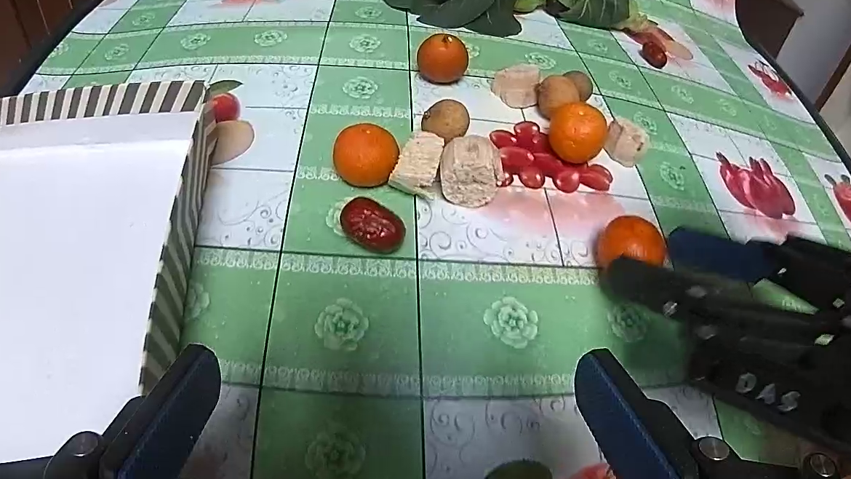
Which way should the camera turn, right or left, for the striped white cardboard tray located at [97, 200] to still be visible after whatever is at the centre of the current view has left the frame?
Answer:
Left.
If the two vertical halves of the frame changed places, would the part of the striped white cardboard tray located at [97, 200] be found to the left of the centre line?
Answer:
No.
